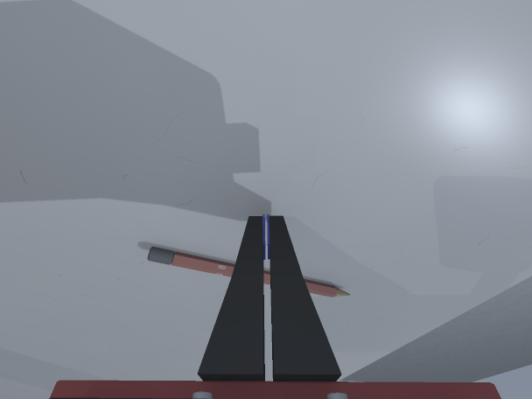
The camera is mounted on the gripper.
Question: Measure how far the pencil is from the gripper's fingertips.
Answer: 5 cm

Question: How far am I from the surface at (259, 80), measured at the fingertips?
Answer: 7 cm

